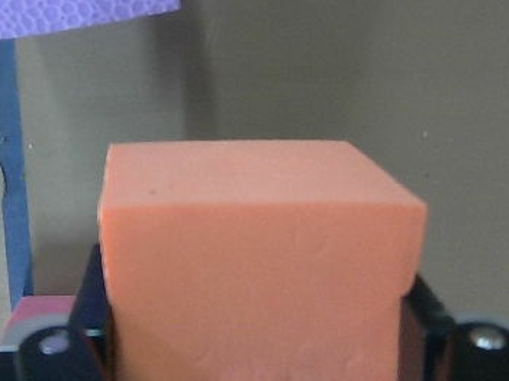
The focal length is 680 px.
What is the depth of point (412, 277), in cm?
12.8
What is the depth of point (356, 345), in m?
0.129
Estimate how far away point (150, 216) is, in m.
0.123
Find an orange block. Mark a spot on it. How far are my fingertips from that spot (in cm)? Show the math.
Where the fingertips would meet: at (247, 273), depth: about 15.9 cm
Orange block: at (263, 257), depth: about 12.5 cm
Forward = object depth - fingertip depth = 12.5 - 15.9 = -3.4 cm
Right of the fingertips: about 0.0 cm
Down from the fingertips: about -1.1 cm
Straight-line distance = sqrt(forward^2 + right^2 + down^2) = sqrt((-3.4)^2 + 0.0^2 + (-1.1)^2) = 3.6 cm
